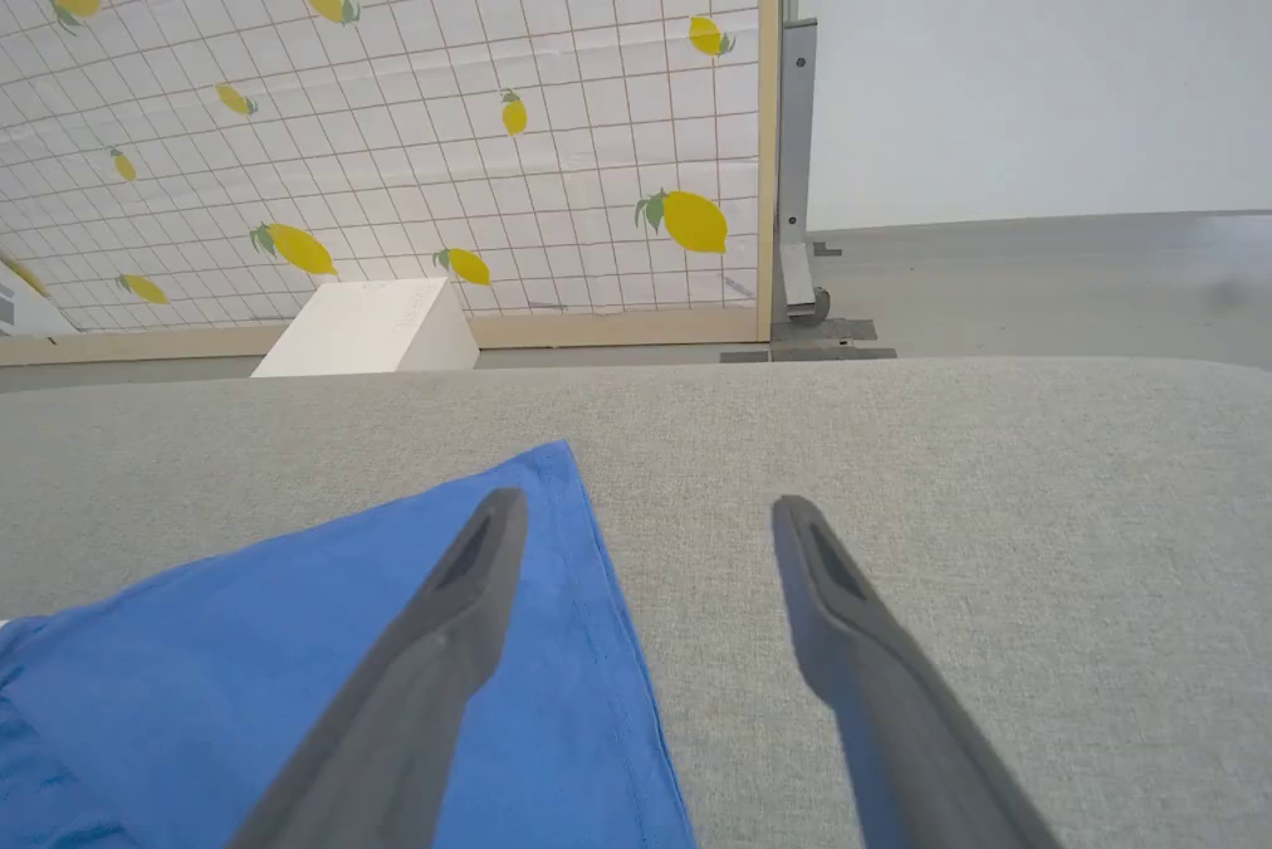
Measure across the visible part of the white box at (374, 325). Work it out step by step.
Actual size ≈ 26.2 cm
Edge pixels: (285, 329), (466, 322)
Size in the image = √((466 − 285)² + (329 − 322)²) = 181 px
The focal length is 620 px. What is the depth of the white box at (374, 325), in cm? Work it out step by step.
Depth = focal length × actual size ÷ size in the image = 620 × 26.2 ÷ 181 = 89.7 cm
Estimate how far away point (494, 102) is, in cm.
73.2
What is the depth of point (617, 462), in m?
0.339
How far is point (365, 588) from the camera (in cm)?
29.5
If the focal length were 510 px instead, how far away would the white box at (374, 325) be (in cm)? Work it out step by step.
Depth = focal length × actual size ÷ size in the image = 510 × 26.2 ÷ 181 = 73.8 cm
